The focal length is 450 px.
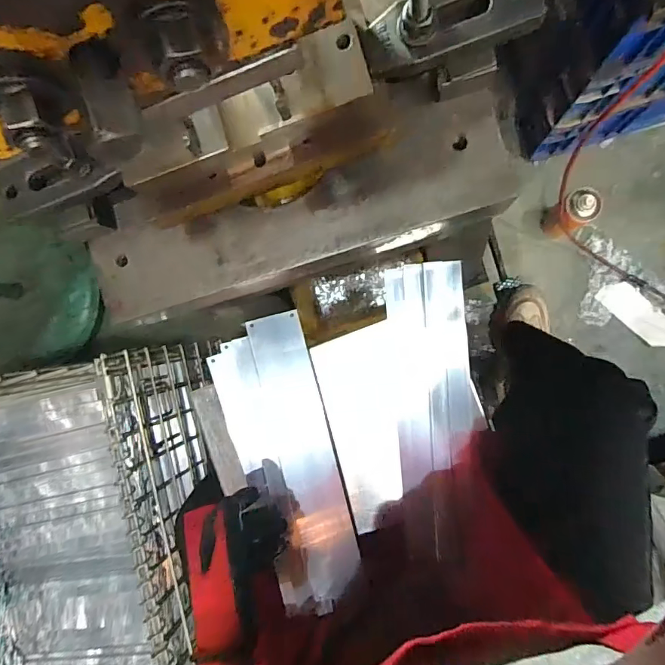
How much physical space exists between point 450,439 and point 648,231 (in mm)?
802

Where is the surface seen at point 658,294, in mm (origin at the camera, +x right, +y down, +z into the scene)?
(689, -80, 947)

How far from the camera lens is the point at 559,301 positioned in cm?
99.6

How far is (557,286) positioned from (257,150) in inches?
33.65

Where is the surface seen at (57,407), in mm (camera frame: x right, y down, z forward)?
(-622, 170, 1015)

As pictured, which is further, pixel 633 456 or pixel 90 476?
pixel 90 476

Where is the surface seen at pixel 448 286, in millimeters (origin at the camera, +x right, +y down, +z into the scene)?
(126, -49, 485)

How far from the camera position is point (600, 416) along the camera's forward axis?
15.84 inches

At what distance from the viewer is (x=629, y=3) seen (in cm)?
57.9

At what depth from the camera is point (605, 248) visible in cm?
96.3

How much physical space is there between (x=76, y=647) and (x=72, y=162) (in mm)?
1098

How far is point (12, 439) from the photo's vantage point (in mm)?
930

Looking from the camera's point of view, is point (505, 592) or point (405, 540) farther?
point (405, 540)

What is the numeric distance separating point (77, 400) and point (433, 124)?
3.434 ft

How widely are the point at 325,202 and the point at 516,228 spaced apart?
76.5 cm

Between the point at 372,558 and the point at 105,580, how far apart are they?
2.909 ft

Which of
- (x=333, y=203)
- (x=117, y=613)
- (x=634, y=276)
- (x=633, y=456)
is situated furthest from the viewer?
(x=117, y=613)

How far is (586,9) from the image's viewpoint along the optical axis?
0.640 metres

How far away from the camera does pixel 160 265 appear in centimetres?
39.9

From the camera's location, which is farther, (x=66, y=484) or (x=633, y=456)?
(x=66, y=484)

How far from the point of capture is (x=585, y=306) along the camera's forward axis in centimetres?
97.9

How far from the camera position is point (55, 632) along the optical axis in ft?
3.122

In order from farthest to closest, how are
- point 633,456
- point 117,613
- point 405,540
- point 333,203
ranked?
point 117,613 → point 405,540 → point 633,456 → point 333,203
